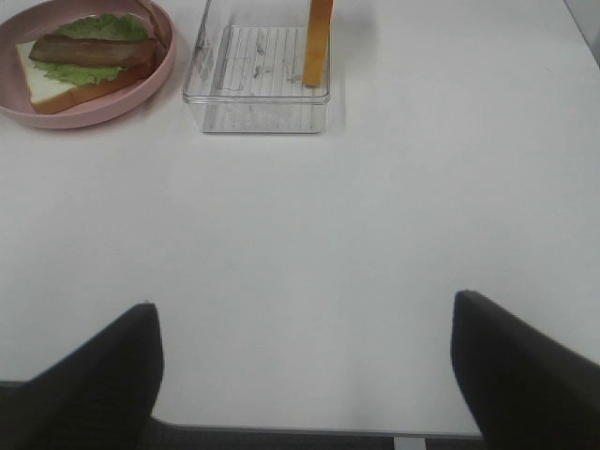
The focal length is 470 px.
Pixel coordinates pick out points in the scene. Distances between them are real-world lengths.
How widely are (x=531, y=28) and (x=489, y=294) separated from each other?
0.34m

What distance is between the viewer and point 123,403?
96 mm

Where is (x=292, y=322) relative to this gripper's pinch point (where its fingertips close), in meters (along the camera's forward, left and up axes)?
(0.220, 0.006, -0.051)

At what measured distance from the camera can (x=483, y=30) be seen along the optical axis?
0.53m

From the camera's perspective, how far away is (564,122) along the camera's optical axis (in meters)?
0.44

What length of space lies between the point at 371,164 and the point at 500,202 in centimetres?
11.2

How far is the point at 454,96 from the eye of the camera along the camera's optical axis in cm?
46.9

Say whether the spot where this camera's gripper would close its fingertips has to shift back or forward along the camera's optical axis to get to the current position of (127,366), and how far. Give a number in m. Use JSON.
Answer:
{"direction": "back", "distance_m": 0.023}

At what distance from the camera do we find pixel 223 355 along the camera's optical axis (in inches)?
12.91

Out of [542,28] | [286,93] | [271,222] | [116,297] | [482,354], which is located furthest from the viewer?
[542,28]

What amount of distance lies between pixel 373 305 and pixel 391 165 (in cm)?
13.6

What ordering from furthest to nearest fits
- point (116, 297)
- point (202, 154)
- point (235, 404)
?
point (202, 154), point (116, 297), point (235, 404)

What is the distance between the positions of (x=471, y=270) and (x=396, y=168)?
0.366 feet

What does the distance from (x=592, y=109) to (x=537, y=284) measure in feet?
0.69

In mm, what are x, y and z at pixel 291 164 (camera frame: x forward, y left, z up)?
(425, 8, 40)

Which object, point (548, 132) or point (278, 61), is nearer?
point (548, 132)

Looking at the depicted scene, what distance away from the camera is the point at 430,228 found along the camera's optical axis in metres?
0.38

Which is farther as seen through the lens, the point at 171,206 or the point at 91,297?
the point at 171,206

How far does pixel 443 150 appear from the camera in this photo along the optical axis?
429 mm

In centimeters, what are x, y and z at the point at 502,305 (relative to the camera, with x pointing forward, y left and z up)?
(34.3, -14.7, -7.0)

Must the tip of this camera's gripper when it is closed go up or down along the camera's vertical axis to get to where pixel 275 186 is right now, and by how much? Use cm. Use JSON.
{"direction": "up", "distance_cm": 5.1}

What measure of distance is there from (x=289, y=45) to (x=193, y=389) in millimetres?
373

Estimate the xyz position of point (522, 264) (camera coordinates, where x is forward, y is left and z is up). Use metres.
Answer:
(0.362, -0.170, -0.043)

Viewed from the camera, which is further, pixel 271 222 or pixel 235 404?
pixel 271 222

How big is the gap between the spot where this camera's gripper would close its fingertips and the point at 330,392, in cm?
21.3

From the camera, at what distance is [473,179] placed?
0.41 m

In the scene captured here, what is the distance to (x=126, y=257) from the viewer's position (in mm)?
375
